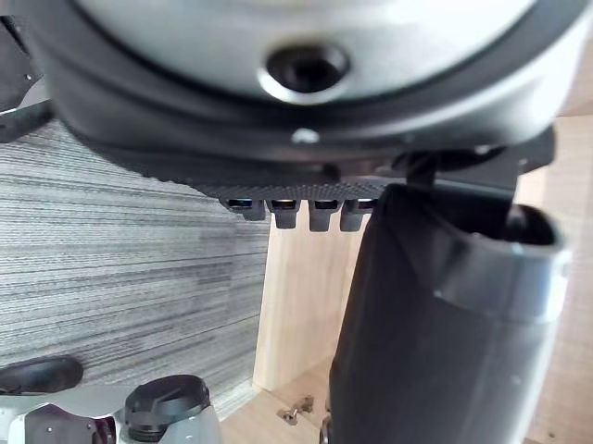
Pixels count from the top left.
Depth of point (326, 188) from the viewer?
Approximately 0.08 m.
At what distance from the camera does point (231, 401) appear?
Approximately 0.78 m.
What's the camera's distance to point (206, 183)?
Approximately 0.07 m.
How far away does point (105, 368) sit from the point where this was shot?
Approximately 0.52 m.
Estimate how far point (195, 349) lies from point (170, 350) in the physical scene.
Approximately 0.06 m.
